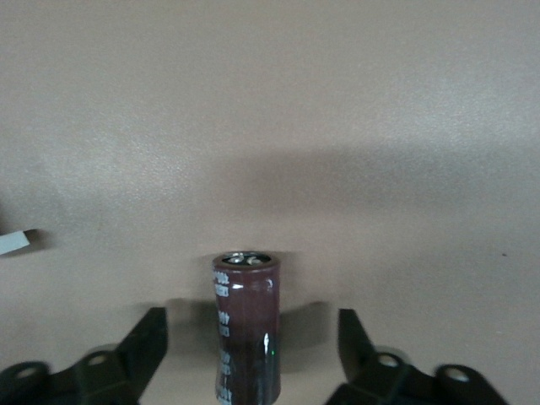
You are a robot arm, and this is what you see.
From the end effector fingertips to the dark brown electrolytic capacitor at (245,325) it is 3.9cm.
